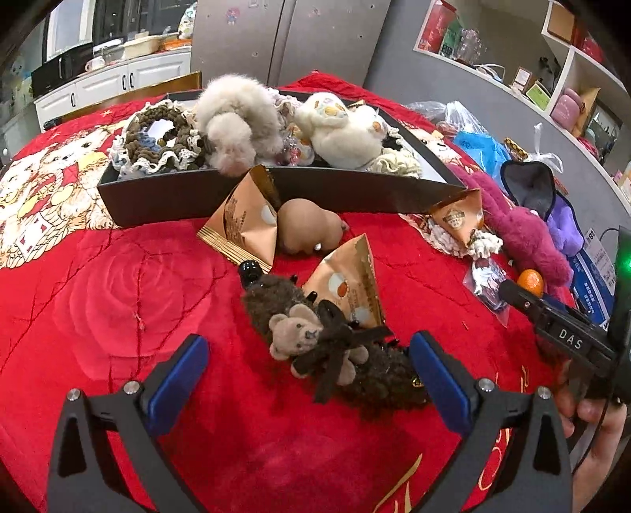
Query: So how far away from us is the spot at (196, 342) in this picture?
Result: 9.5 cm
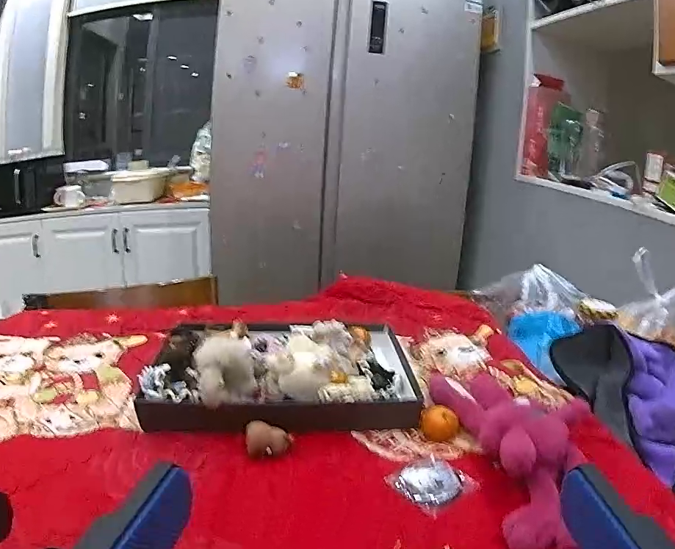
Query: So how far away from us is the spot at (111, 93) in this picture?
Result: 208.9 cm
